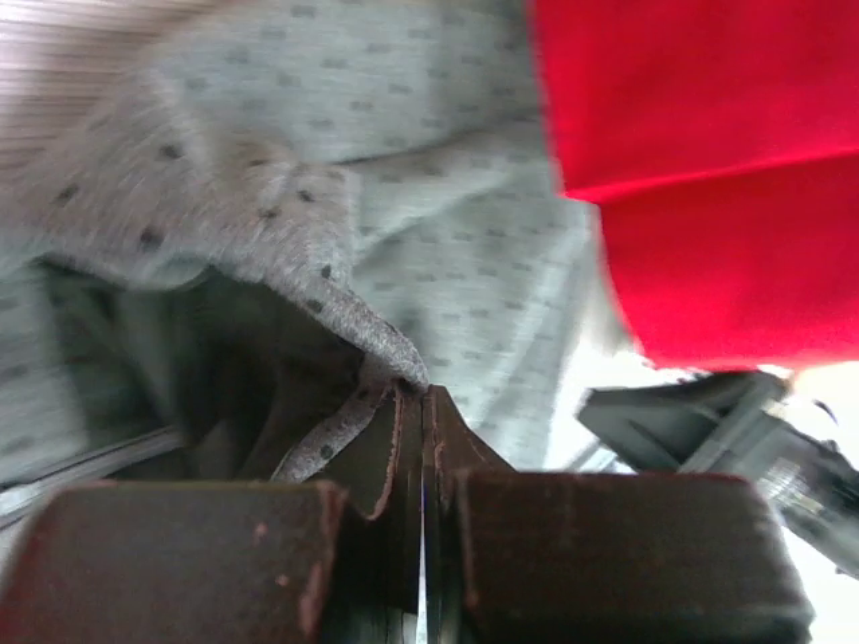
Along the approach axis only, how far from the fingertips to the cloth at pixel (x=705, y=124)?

0.080 m.

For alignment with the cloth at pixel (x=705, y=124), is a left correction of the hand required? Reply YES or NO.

NO.

